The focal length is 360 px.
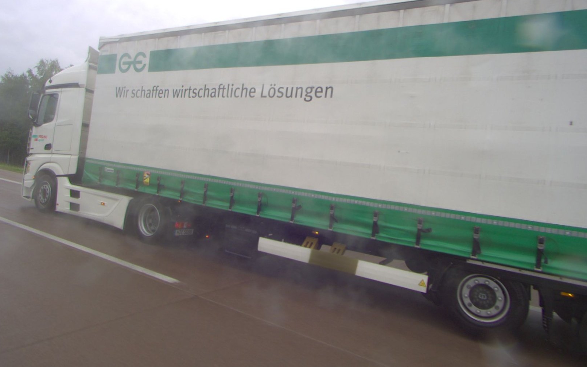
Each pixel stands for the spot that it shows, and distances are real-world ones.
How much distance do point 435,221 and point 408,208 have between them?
1.25 ft

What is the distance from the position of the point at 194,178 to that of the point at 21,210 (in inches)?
204

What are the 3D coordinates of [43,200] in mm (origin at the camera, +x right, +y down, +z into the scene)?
(-5988, 398, 8425)

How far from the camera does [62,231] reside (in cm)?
675

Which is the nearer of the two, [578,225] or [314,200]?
[578,225]

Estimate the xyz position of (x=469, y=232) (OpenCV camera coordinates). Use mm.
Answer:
(2063, 551, 4317)

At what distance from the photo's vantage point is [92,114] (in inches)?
304

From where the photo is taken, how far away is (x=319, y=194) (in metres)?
5.27

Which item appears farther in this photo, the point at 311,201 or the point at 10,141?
the point at 10,141

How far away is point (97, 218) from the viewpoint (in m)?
7.39

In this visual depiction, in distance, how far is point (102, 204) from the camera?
707 cm

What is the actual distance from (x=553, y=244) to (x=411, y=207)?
1501 millimetres

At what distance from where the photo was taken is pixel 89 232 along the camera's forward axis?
7.18 meters

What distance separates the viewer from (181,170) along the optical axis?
6.31 m

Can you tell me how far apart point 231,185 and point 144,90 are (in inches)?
111

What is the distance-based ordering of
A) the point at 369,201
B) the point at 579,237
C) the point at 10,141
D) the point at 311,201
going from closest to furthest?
the point at 579,237 < the point at 369,201 < the point at 311,201 < the point at 10,141

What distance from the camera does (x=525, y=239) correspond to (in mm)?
4016

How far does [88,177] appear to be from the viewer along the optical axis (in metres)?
7.65

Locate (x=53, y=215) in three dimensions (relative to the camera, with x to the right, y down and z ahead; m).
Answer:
(-5.54, 0.72, 8.11)

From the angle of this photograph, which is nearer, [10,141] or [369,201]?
[369,201]

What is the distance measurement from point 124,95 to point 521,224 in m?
7.03

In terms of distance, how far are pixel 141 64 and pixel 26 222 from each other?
150 inches

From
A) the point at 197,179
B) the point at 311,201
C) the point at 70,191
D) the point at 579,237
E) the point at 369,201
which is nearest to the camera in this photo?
the point at 579,237
